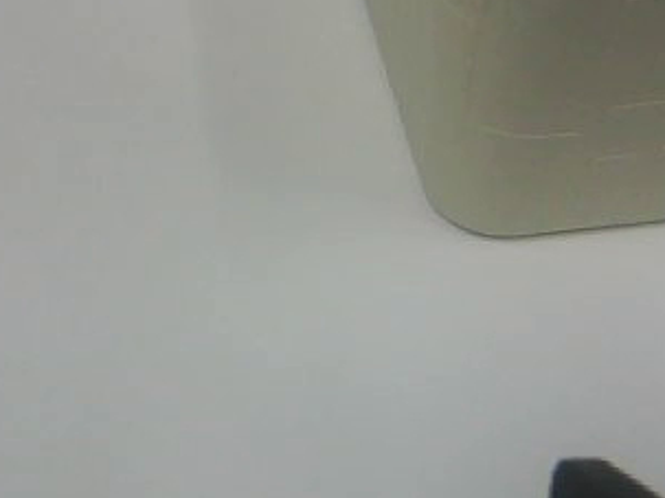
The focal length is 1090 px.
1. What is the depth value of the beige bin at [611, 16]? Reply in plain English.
It's roughly 355 millimetres from the lens.
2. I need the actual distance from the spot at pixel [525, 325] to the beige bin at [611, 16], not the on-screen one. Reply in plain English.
Somewhere around 121 millimetres.
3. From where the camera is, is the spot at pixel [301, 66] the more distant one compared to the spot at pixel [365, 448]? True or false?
True.
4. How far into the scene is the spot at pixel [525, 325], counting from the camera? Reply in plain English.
420 millimetres.
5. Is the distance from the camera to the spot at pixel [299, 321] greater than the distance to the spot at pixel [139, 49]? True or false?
False.
